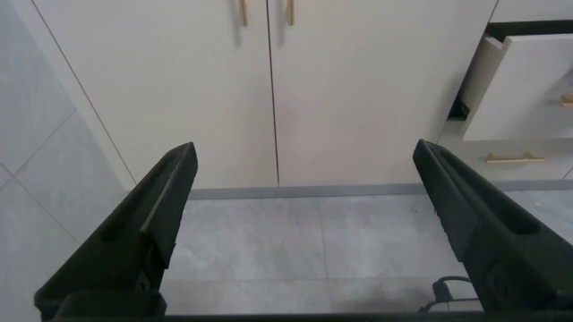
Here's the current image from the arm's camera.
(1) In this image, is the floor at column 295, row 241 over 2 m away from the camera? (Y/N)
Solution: N
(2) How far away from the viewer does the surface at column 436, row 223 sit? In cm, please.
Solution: about 92.3 cm
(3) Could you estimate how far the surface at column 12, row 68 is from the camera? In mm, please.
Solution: about 492 mm
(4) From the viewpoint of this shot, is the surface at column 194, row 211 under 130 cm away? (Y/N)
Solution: Y
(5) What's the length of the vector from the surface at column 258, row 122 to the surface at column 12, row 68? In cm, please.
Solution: about 46.7 cm
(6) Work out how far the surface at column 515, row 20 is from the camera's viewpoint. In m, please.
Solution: about 0.572 m
